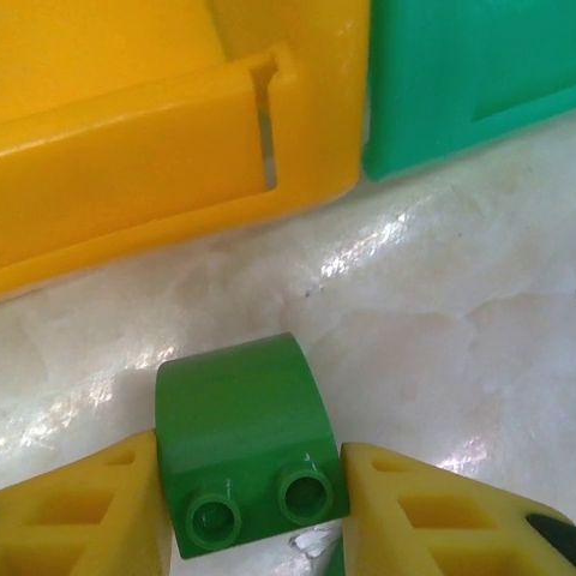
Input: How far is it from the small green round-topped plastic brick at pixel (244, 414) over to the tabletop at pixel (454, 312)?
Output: about 6.0 cm
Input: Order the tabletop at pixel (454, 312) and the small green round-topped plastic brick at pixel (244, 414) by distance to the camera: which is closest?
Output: the small green round-topped plastic brick
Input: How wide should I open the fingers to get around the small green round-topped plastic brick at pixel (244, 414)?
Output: about 3.1 cm
